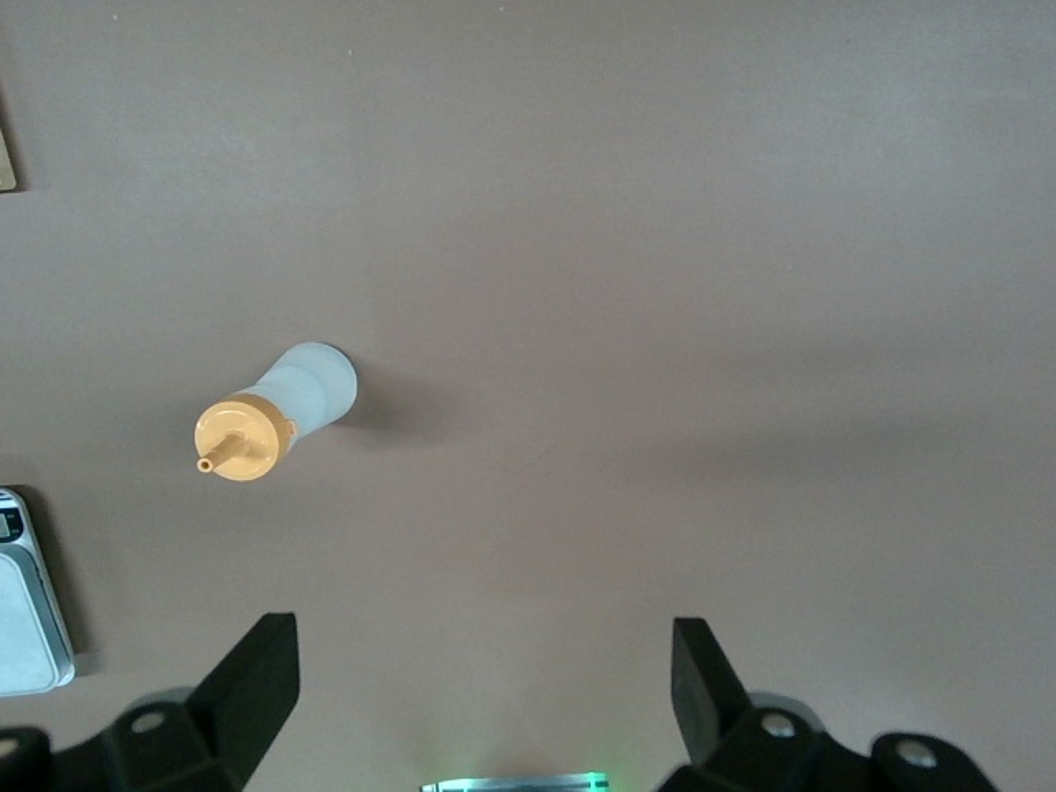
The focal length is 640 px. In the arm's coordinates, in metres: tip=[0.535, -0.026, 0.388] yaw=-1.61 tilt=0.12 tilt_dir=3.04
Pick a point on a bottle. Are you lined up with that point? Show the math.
Bottle: at (306, 391)
Spot straight below the gripper: (517, 362)
Error right in the image: about -0.147 m
Error up in the image: about -0.003 m
Image right, in the arm's axes = (cos(yaw), sin(yaw)) = (cos(-1.61), sin(-1.61)) = (-0.039, -0.999)
Image up, in the arm's axes = (-sin(yaw), cos(yaw)) = (0.999, -0.039)
Move = error right * image right + error up * image up = -0.147 * (-0.039, -0.999) + (-0.003) * (0.999, -0.039) = (0.003, 0.147) m
New position = tip + move = (0.535, -0.026) + (0.003, 0.147) = (0.538, 0.121) m
Distance to move = sqrt(0.003^2 + 0.147^2) = 0.147 m
Lined up (within 0.02 m)? 0.147 >= 0.02, so no
